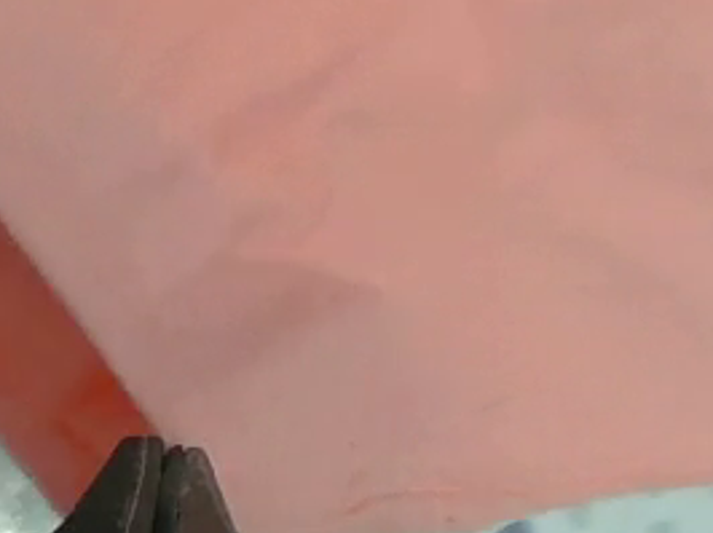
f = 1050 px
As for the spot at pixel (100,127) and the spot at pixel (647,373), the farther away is the spot at pixel (647,373).
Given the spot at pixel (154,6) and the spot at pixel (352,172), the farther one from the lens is the spot at pixel (352,172).
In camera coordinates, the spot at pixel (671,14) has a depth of 34.6cm.
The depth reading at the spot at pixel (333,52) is 26.8cm.
